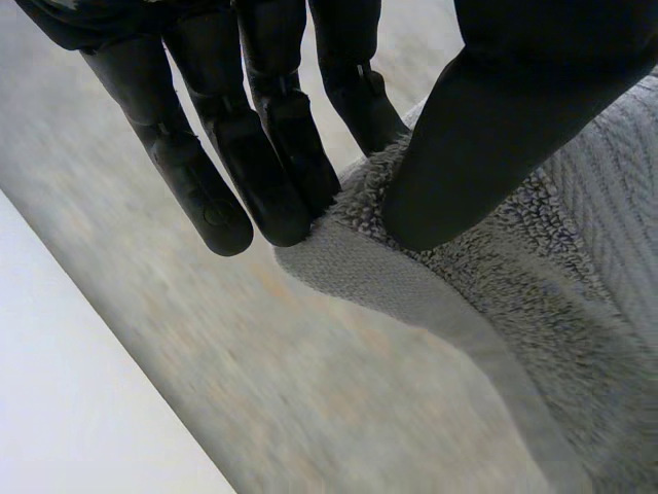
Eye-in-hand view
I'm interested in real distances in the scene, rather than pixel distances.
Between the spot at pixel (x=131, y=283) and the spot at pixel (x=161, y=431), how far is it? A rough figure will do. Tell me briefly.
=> About 23 cm.
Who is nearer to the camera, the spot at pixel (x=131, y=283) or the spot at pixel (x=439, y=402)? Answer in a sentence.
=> The closer one is the spot at pixel (x=439, y=402).
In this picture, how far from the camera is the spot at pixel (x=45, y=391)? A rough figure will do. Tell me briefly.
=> About 49 cm from the camera.
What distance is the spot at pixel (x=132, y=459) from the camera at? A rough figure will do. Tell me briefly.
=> Somewhere near 50 cm.
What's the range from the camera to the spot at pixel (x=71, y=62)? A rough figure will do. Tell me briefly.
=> Somewhere near 70 cm.
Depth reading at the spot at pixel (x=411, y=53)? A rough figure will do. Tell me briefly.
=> 56 cm from the camera.
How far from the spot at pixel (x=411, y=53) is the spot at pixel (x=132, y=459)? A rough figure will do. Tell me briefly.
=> Straight line: 65 cm.
